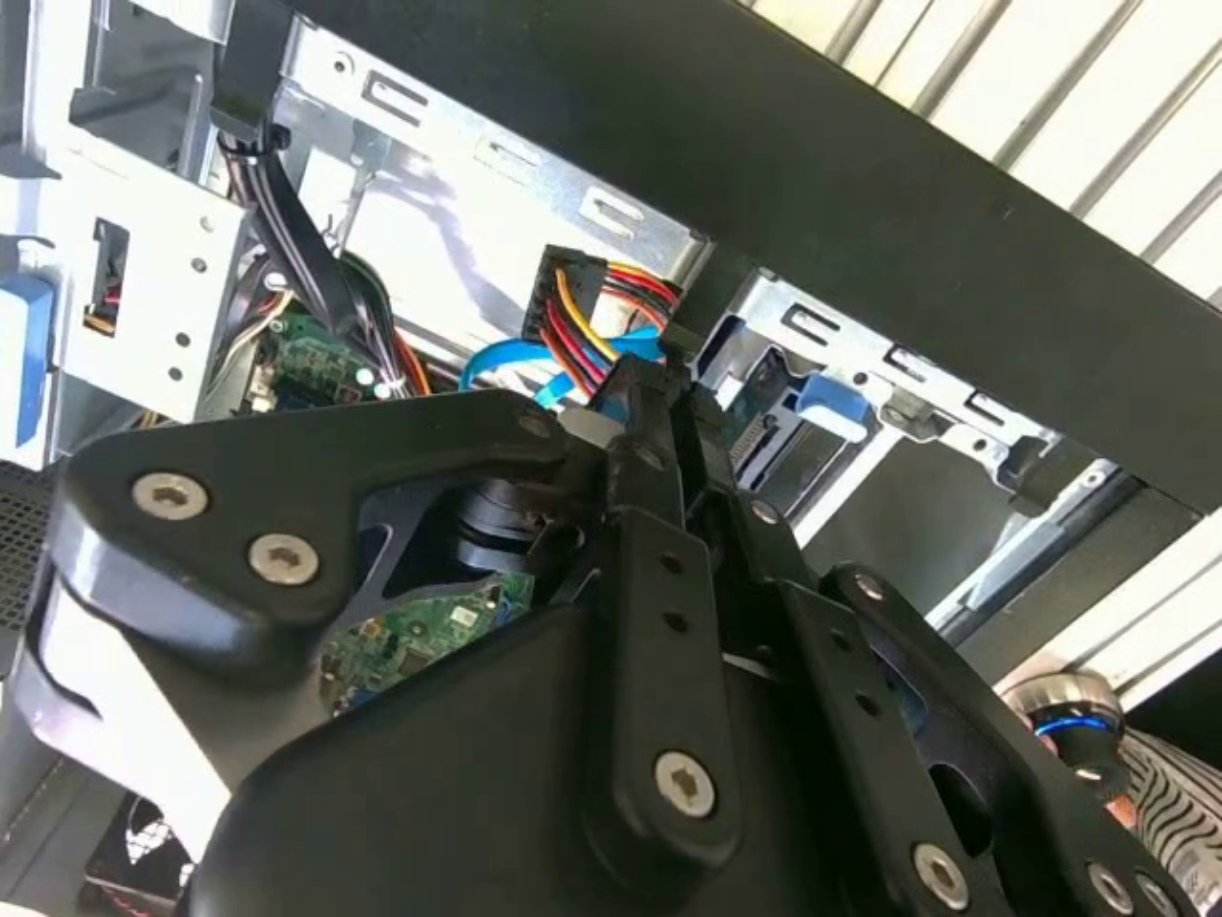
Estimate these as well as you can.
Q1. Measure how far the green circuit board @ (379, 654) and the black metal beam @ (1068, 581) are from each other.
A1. 37.0 centimeters

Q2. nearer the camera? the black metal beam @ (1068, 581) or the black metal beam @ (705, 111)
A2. The black metal beam @ (705, 111)

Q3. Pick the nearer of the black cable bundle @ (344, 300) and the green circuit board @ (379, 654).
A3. The black cable bundle

